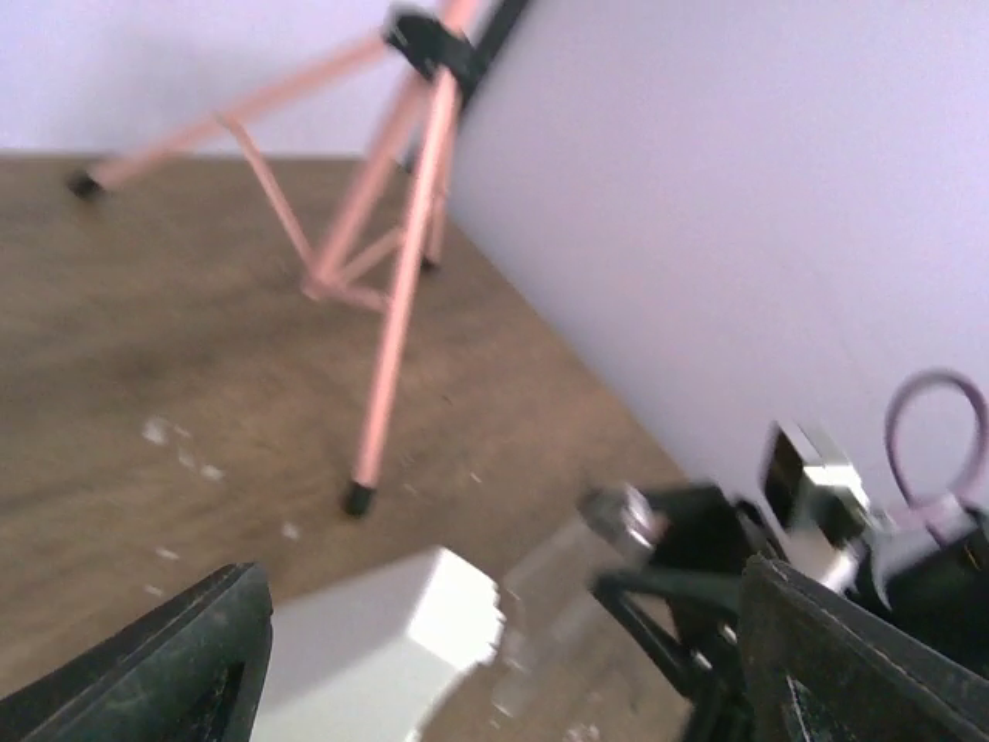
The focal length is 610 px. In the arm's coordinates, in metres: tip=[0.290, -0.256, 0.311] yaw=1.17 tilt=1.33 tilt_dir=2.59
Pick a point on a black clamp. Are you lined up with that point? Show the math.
Black clamp: pixel (421, 37)
Going straight down, the gripper lands: below the image
Offset right in the image ≈ -0.043 m
Offset up in the image ≈ 0.378 m
Image right, in the arm's axes = (cos(yaw), sin(yaw)) = (cos(1.17), sin(1.17)) = (0.390, 0.921)
Image up, in the arm's axes = (-sin(yaw), cos(yaw)) = (-0.921, 0.390)
Move = offset right * image right + offset up * image up = -0.043 * (0.390, 0.921) + 0.378 * (-0.921, 0.390) = (-0.365, 0.108) m
Target = tip + move = (0.290, -0.256) + (-0.365, 0.108) = (-0.075, -0.148) m
Length of the move = sqrt((-0.365)^2 + 0.108^2) = 0.381 m
Lined up (within 0.02 m)? 0.381 >= 0.02, so no
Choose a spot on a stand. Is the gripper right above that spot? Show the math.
Stand: pixel (444, 61)
Going straight down, the gripper lands: below the image
Offset right in the image ≈ -0.025 m
Offset up in the image ≈ 0.371 m
Image right, in the arm's axes = (cos(yaw), sin(yaw)) = (cos(1.17), sin(1.17)) = (0.390, 0.921)
Image up, in the arm's axes = (-sin(yaw), cos(yaw)) = (-0.921, 0.390)
Move = offset right * image right + offset up * image up = -0.025 * (0.390, 0.921) + 0.371 * (-0.921, 0.390) = (-0.351, 0.122) m
Target = tip + move = (0.290, -0.256) + (-0.351, 0.122) = (-0.061, -0.134) m
Length of the move = sqrt((-0.351)^2 + 0.122^2) = 0.372 m
Lined up (within 0.02 m)? 0.372 >= 0.02, so no
